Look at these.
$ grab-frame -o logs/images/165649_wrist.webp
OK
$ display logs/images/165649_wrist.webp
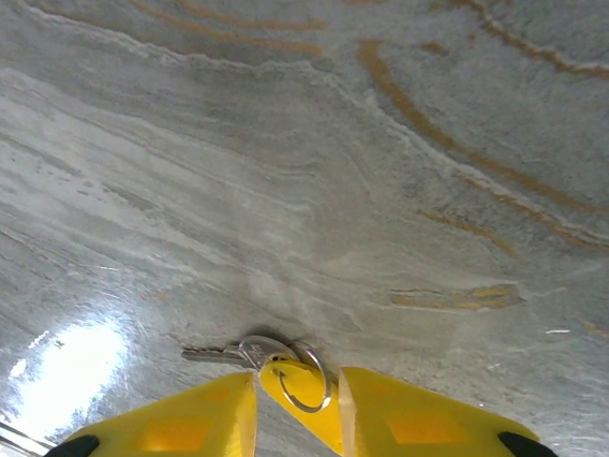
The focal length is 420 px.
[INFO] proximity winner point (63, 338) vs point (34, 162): point (34, 162)
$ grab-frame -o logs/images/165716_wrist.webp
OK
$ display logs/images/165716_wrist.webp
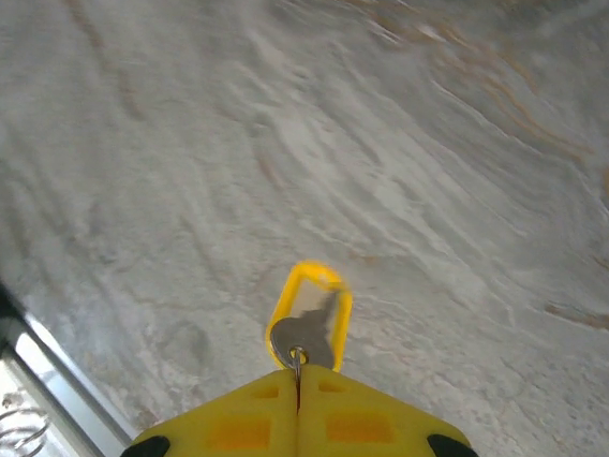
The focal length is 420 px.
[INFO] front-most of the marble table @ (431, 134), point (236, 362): the marble table @ (431, 134)
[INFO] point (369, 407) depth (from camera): 2.9 inches
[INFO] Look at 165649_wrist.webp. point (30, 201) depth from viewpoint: 4.5 inches
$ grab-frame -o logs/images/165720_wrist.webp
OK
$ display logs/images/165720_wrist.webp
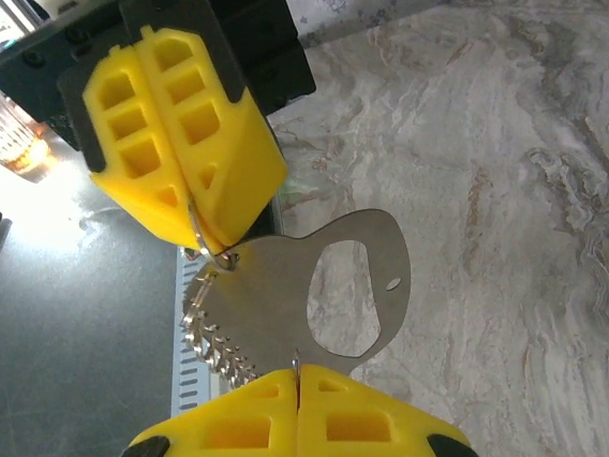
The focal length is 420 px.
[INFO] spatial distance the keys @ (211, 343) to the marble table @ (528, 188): 15.2 inches
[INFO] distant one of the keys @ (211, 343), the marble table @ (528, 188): the marble table
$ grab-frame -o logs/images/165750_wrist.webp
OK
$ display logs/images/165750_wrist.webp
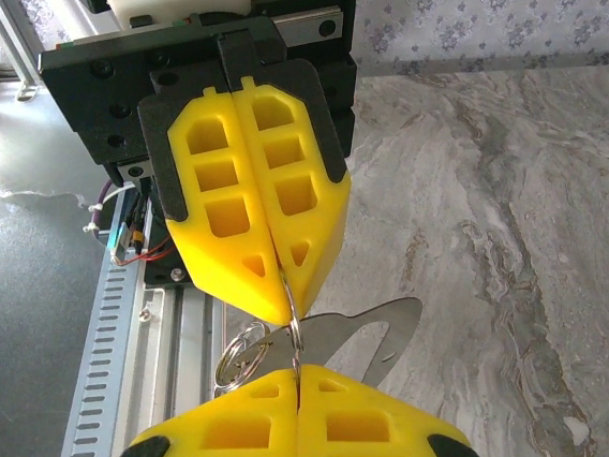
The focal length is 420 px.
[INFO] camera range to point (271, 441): 2.5 inches
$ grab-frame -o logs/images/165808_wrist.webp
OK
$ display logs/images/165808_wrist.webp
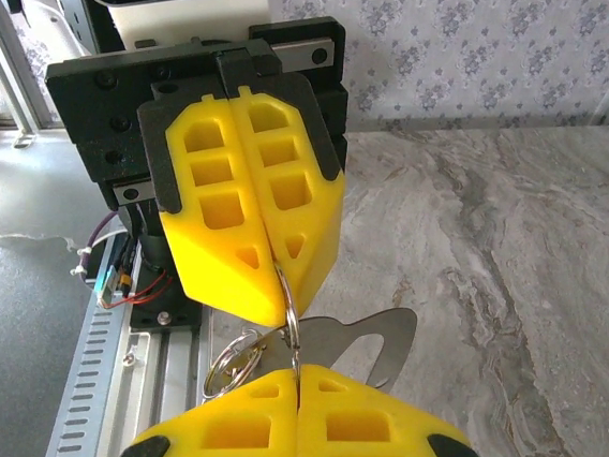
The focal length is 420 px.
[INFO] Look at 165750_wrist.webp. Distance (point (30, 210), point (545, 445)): 22.4 inches
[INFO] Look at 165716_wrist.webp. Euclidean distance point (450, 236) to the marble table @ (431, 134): 1.6 inches
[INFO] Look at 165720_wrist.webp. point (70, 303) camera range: 19.1 inches
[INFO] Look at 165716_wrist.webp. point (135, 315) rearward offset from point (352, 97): 2.7 inches
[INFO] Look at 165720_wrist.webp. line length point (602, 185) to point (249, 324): 16.0 inches
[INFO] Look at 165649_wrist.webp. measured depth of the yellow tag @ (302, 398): 4.6 inches
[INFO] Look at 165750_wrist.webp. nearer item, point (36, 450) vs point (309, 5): point (309, 5)
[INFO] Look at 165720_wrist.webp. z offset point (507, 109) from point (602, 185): 3.0 inches
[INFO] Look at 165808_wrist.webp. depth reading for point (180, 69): 5.3 inches
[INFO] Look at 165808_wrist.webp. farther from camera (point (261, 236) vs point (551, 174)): point (551, 174)
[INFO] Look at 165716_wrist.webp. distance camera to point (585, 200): 5.5 inches
